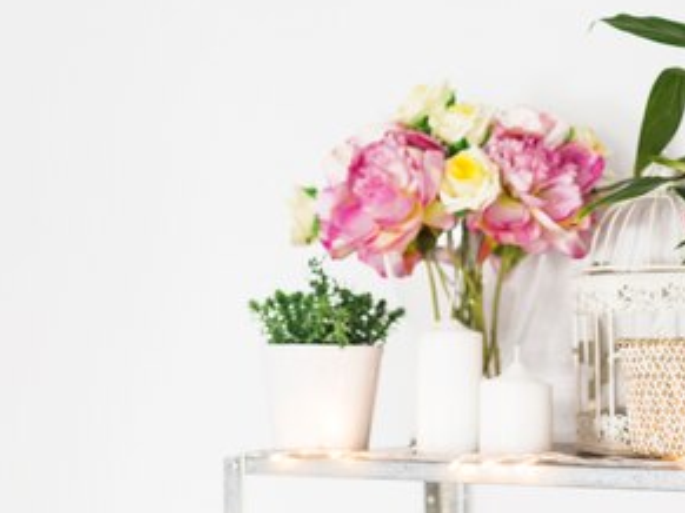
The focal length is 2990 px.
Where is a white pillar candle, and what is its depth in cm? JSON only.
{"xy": [448, 389], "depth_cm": 246.8}
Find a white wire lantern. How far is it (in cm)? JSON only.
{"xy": [636, 307], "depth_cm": 242.2}
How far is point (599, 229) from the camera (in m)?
2.520
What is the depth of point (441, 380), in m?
2.470
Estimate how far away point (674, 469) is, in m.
2.228
